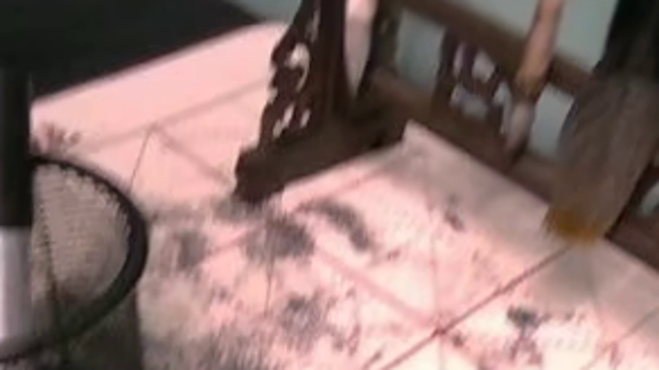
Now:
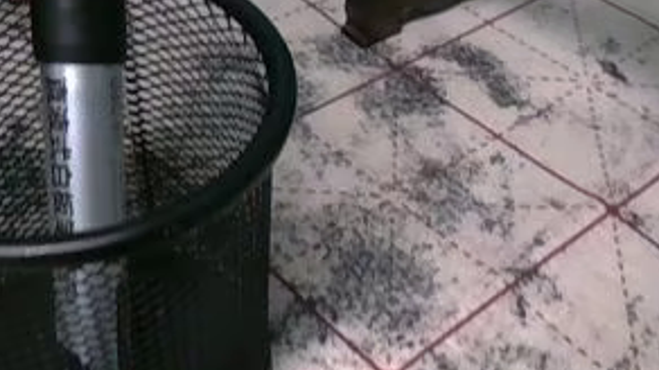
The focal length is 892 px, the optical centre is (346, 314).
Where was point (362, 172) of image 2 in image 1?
[240, 305]
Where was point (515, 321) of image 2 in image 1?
out of view
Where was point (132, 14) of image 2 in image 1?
[40, 190]
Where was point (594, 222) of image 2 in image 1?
[425, 341]
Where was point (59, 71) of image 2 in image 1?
out of view
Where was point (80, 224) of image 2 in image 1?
out of view
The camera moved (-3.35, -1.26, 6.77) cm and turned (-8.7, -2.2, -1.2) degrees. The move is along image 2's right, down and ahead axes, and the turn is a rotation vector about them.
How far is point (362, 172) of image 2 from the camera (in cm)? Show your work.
In image 1: (240, 305)
Lens distortion: small
With the camera's turn undone = (240, 305) rotated by (8.7, 2.2, 1.2) degrees = (275, 167)
Disparity in x = 275 - 362 = -87 px
Pixels from centre = 275 - 346 = -71 px
Depth = (focal length * move right - pixels from centre * move ahead) / disparity = (892 * (-3.35) - (-71) * 6.77) / (-87) = (-2988.2 - (-480.67)) / (-87) = -2507.53 / (-87) = 28.8 cm
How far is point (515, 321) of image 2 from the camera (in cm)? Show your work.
In image 1: out of view, so can't triangulate
Estimated depth: about 25.7 cm
